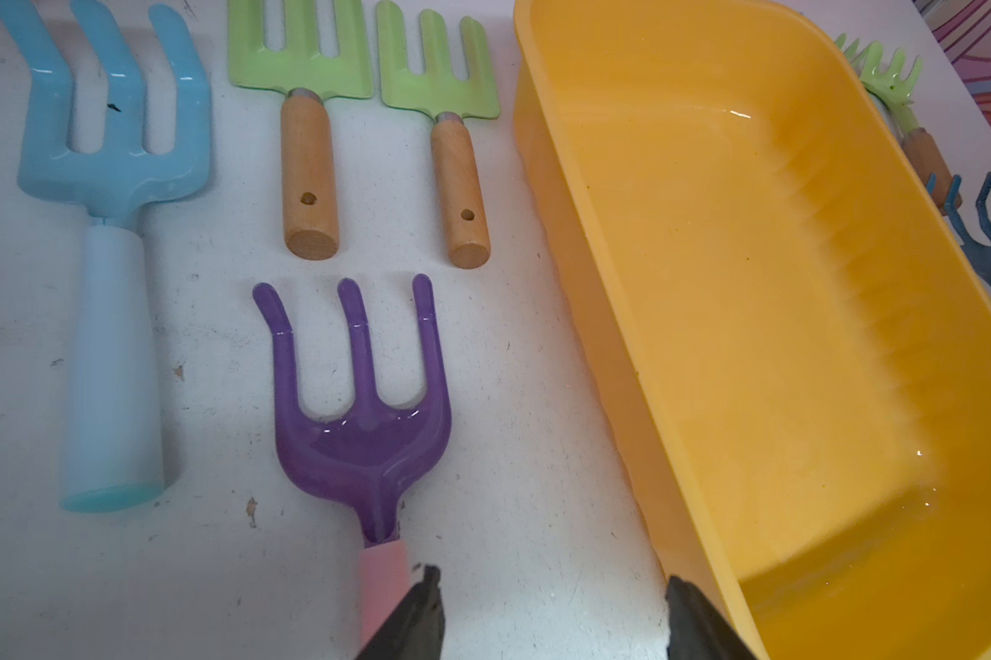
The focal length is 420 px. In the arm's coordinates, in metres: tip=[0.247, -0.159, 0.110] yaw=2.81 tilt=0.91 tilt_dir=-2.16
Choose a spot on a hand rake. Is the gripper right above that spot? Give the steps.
Hand rake: at (117, 178)
Going straight down, the gripper lands at: (479, 585)
Gap right in the picture ≈ -0.169 m
Gap up in the picture ≈ 0.152 m
Picture right, in the arm's axes = (cos(yaw), sin(yaw)) = (cos(2.81), sin(2.81)) = (-0.946, 0.326)
Picture up, in the arm's axes = (-sin(yaw), cos(yaw)) = (-0.326, -0.946)
Move = gap right · picture right + gap up · picture up = -0.169 · (-0.946, 0.326) + 0.152 · (-0.326, -0.946) = (0.110, -0.199) m
Goal = tip + move = (0.247, -0.159) + (0.110, -0.199) = (0.357, -0.358) m
Distance to move = √(0.110² + (-0.199)²) = 0.227 m
Lined up (within 0.02 m)? 0.227 ≥ 0.02, so no
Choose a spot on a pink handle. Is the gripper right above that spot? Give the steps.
Pink handle: at (384, 572)
Going straight down, the gripper lands at: (479, 585)
Gap right in the picture ≈ -0.039 m
Gap up in the picture ≈ 0.006 m
Picture right, in the arm's axes = (cos(yaw), sin(yaw)) = (cos(2.81), sin(2.81)) = (-0.946, 0.326)
Picture up, in the arm's axes = (-sin(yaw), cos(yaw)) = (-0.326, -0.946)
Move = gap right · picture right + gap up · picture up = -0.039 · (-0.946, 0.326) + 0.006 · (-0.326, -0.946) = (0.035, -0.018) m
Goal = tip + move = (0.247, -0.159) + (0.035, -0.018) = (0.282, -0.177) m
Distance to move = √(0.035² + (-0.018)²) = 0.039 m
Lined up (within 0.02 m)? 0.039 ≥ 0.02, so no
